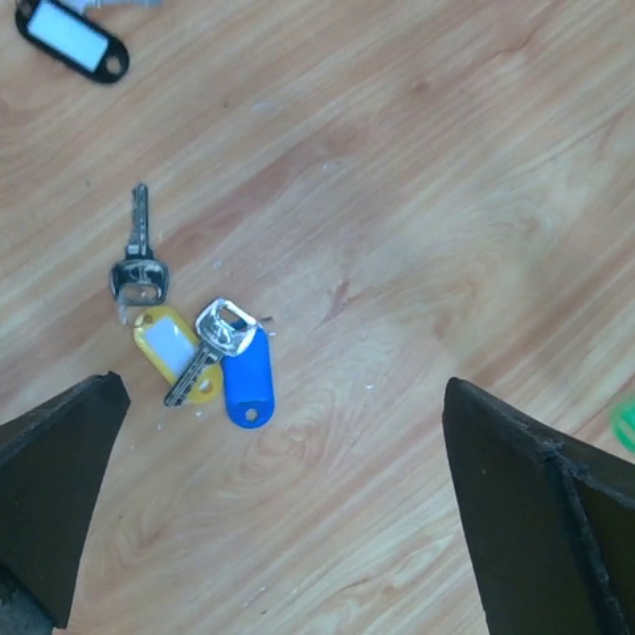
Horizontal move in the image needed to bring the blue-tagged key at pixel column 246, row 377 to the black-tagged key at pixel column 72, row 35: left.
Sliding the yellow-tagged key at pixel column 166, row 341 over to the black-tagged key at pixel column 72, row 35 would move it in the image in this vertical direction: up.
In order to be centred horizontally, the yellow-tagged key at pixel column 166, row 341 would have to be shifted to the right.
Sliding the black-tagged key at pixel column 72, row 35 over to the blue-tagged key at pixel column 246, row 377 would move it in the image in this vertical direction: down.
